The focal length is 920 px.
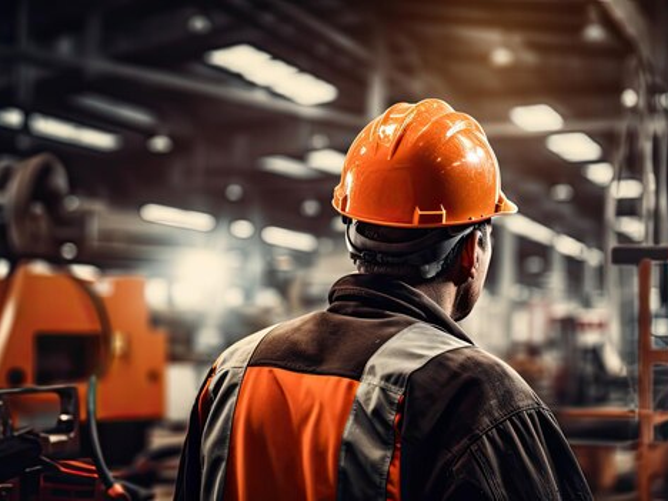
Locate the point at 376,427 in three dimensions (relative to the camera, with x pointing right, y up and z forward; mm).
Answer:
(72, -304, 1587)

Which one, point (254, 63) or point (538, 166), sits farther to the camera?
point (538, 166)

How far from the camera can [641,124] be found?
15.9 ft

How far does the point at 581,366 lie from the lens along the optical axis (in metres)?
14.1

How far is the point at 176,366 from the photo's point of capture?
12218mm

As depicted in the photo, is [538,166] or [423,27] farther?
[538,166]

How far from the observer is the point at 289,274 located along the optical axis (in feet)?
43.4

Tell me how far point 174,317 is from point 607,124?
7.33 metres

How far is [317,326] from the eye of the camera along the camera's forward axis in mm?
1753

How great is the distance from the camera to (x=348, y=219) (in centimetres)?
195

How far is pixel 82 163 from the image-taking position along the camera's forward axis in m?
14.6

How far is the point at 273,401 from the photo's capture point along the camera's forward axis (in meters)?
1.70

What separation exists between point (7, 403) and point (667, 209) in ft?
10.4

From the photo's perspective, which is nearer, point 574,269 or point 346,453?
point 346,453

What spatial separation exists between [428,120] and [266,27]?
22.3 feet

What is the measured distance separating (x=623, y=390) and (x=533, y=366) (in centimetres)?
283

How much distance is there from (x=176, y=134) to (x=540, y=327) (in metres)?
10.5

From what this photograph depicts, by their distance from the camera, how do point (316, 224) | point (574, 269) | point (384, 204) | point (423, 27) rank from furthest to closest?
point (574, 269), point (316, 224), point (423, 27), point (384, 204)

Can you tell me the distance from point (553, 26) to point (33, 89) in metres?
6.22

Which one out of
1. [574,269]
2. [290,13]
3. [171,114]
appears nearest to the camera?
[290,13]

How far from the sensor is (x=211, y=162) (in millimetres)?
13770

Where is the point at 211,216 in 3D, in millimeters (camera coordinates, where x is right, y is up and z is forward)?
(-2394, 673, 18302)

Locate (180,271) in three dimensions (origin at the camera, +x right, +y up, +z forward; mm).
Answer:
(-2800, -391, 17054)
